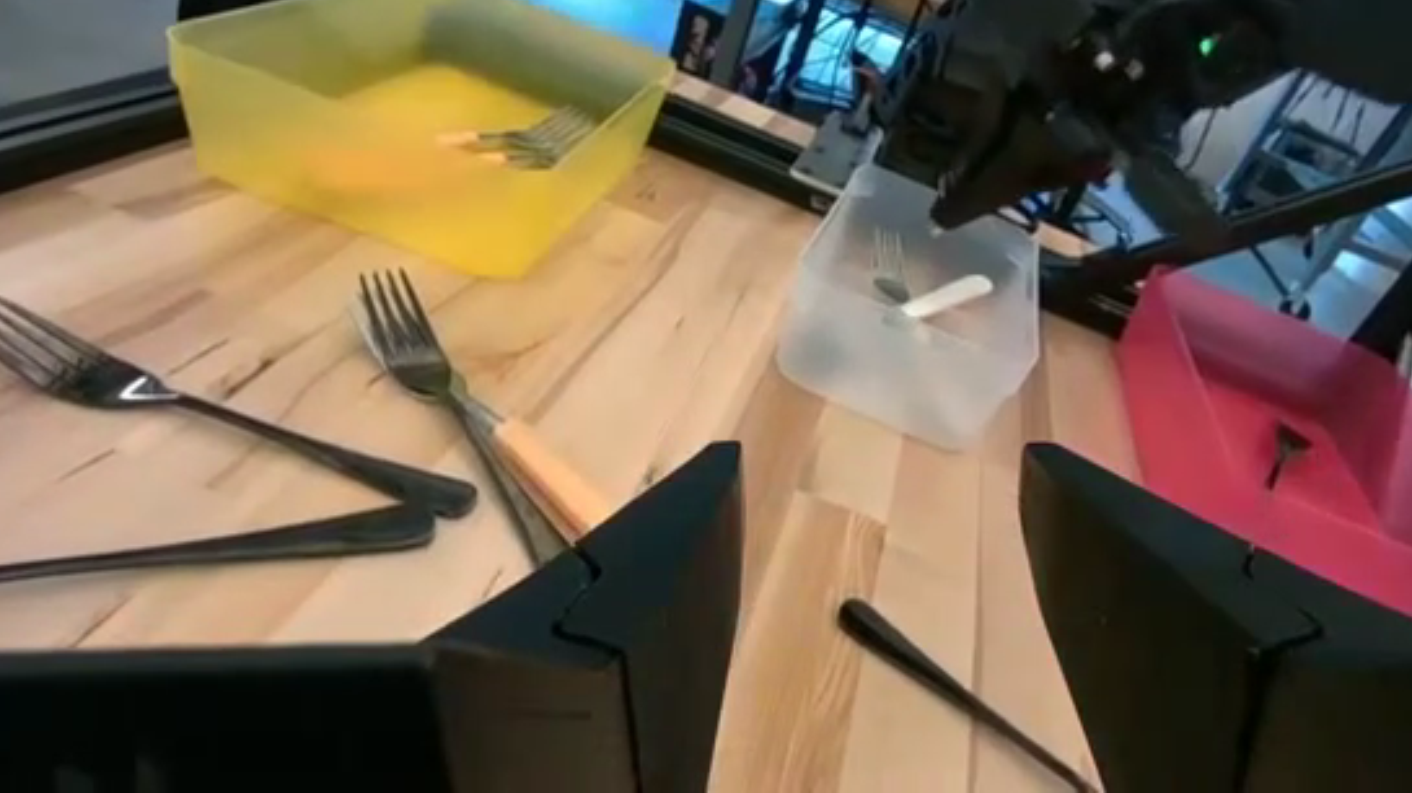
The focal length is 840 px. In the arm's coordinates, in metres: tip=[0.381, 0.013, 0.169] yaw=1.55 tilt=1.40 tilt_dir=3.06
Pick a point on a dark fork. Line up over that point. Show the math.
Dark fork: at (954, 688)
Spot straight below the gripper: below the image
Error right in the image ≈ 0.107 m
Error up in the image ≈ 0.113 m
Image right, in the arm's axes = (cos(yaw), sin(yaw)) = (cos(1.55), sin(1.55)) = (0.021, 1.000)
Image up, in the arm's axes = (-sin(yaw), cos(yaw)) = (-1.000, 0.021)
Move = error right × image right + error up × image up = 0.107 × (0.021, 1.000) + 0.113 × (-1.000, 0.021) = (-0.111, 0.109) m
New position = tip + move = (0.381, 0.013) + (-0.111, 0.109) = (0.270, 0.122) m
Distance to move = √((-0.111)² + 0.109²) = 0.156 m
Lined up before moving (within 0.02 m)? 0.156 ≥ 0.02, so no
